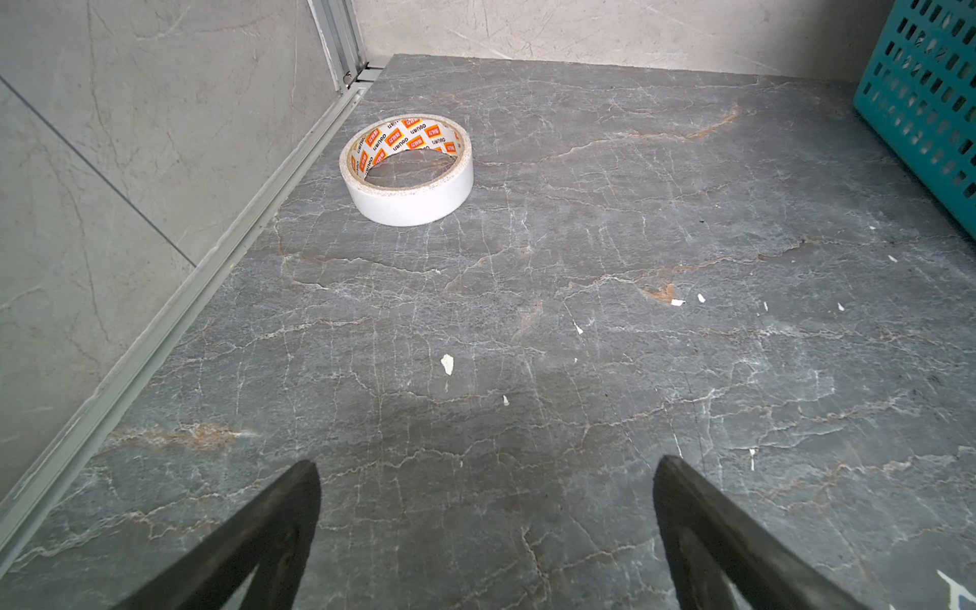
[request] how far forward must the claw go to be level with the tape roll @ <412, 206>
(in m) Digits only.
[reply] 0.172
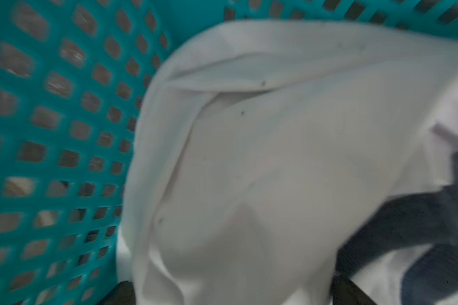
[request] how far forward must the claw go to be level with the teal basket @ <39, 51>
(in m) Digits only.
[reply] 0.019
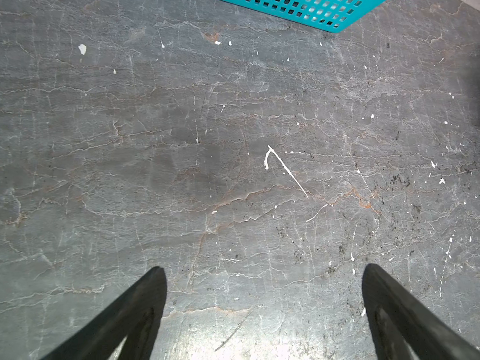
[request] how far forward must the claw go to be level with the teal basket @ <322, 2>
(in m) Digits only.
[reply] 0.234
